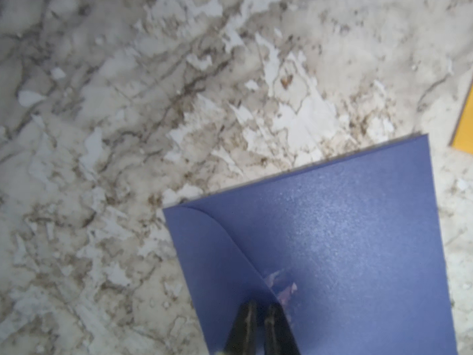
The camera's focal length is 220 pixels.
Question: Before grasping the blue envelope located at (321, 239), does the gripper need to go left?
Answer: no

Question: what depth is the blue envelope at
(Unit: millimetres) Number only.
Answer: 94

Question: Tell me whether the blue envelope is above or below the gripper axis in the wrist view, and how far. (Unit: millimetres) Number only. Count up as positive.
Answer: 26

